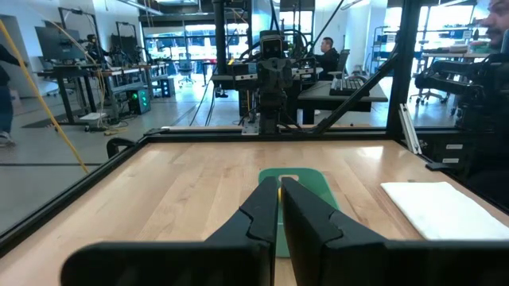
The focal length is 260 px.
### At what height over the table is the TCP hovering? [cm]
I'd estimate 18.6 cm.

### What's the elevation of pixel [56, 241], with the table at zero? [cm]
It's 0.0 cm up.

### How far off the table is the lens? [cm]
It's 24.2 cm up.

